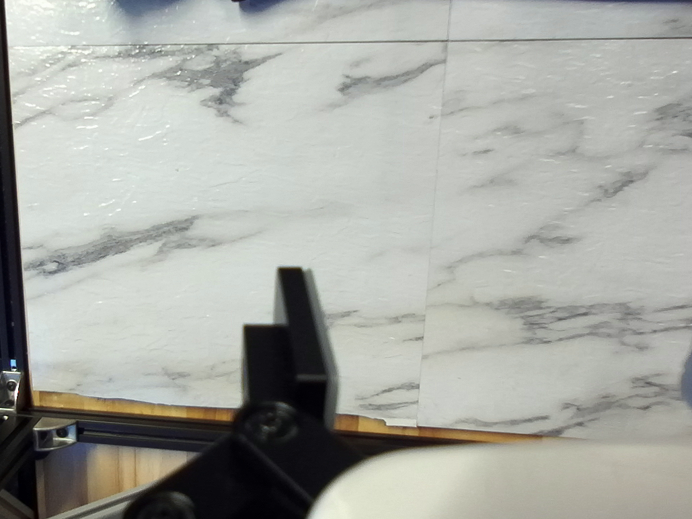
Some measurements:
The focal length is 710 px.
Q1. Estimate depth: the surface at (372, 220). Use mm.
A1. 514 mm

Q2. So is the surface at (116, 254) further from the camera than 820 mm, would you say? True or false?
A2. false

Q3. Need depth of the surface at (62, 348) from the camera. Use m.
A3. 0.531 m

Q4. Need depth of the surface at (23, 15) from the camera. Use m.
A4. 0.475 m

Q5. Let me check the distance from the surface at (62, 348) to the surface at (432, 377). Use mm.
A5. 285 mm

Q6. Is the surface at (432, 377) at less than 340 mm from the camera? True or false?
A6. false

